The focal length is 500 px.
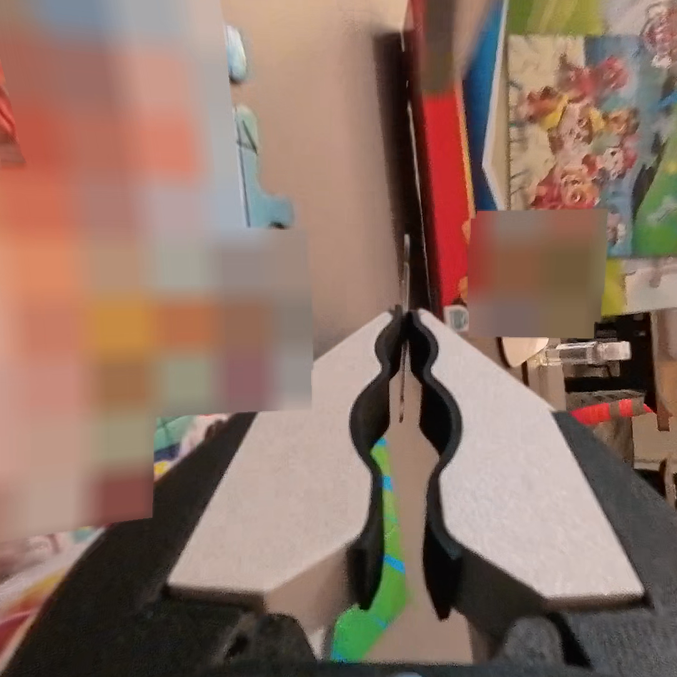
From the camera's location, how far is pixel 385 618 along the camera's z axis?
241mm

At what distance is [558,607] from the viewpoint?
0.058 metres

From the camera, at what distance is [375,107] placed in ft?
0.890

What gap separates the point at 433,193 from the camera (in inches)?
10.48

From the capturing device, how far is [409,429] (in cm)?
27.5

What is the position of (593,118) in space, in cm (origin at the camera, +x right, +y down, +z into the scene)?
(14.1, -11.9, 26.1)

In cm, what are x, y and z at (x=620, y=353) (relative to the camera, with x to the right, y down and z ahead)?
(28.7, 1.6, 46.8)

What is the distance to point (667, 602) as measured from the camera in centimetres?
5.6

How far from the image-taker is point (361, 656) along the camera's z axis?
22.3 centimetres

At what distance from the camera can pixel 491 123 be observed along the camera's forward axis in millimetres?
264

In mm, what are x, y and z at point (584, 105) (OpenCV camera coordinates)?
(136, -126, 261)

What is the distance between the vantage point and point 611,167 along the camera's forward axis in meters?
0.262
